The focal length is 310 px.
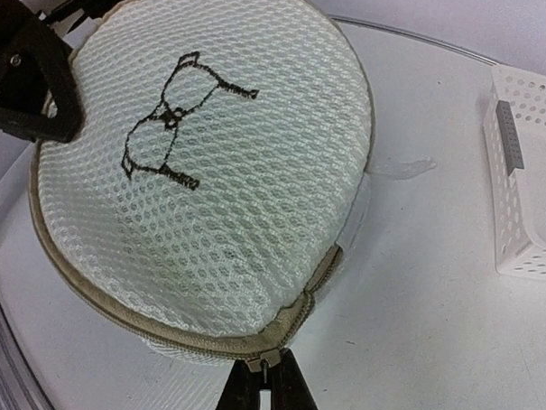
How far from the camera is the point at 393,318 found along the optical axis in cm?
23.1

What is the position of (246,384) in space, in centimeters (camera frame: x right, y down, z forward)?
(-0.7, 4.6, 7.1)

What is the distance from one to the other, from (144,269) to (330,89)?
0.089 m

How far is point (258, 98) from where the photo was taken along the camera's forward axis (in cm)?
10.7

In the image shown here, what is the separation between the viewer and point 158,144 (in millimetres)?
107

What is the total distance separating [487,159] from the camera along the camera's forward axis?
28.5 centimetres

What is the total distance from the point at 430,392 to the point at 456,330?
0.180 ft

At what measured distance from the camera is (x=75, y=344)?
0.877 feet

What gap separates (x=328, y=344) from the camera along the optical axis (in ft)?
0.760

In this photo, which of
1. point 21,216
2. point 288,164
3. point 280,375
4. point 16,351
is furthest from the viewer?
point 21,216

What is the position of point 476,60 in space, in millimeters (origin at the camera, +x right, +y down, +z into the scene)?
(316, -224, 374)

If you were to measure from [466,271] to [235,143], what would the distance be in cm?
24.0

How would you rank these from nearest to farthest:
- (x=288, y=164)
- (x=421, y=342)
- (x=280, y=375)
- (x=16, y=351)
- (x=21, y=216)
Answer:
(x=280, y=375)
(x=288, y=164)
(x=421, y=342)
(x=16, y=351)
(x=21, y=216)

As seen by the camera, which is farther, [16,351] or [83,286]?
[16,351]

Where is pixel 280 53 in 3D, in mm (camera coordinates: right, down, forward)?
(3, -59, 111)

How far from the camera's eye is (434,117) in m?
0.329

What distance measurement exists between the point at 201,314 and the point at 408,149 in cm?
29.8

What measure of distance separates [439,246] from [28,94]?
33.0 centimetres

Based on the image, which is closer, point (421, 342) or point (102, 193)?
point (102, 193)

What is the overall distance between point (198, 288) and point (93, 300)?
1.47 inches

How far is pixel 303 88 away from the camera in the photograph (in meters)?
0.107

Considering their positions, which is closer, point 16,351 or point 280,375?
point 280,375

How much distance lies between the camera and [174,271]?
0.297 feet
